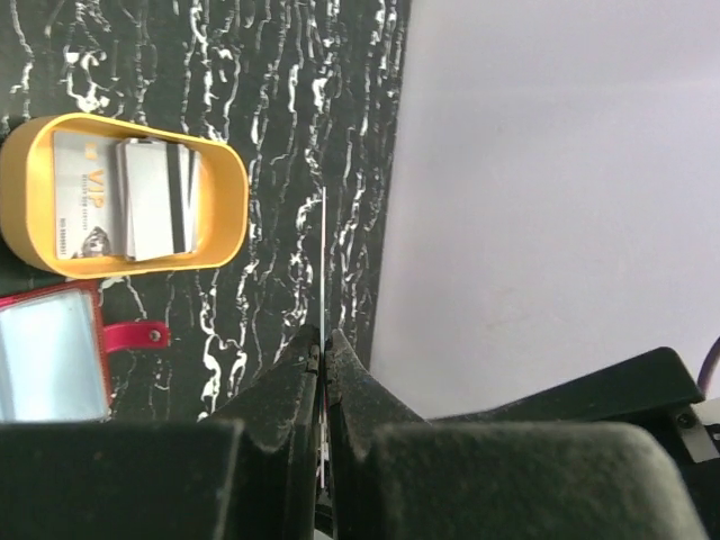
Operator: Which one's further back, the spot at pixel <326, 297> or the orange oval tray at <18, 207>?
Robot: It's the spot at pixel <326, 297>.
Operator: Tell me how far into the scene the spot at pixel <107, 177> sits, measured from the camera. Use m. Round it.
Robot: Around 0.34 m.
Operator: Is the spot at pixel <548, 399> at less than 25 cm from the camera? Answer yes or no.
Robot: yes
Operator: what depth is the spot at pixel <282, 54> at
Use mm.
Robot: Its depth is about 510 mm.
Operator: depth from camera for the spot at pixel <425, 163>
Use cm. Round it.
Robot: It's roughly 81 cm from the lens.
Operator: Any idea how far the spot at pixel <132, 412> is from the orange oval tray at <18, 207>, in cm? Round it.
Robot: About 20 cm, straight-line.
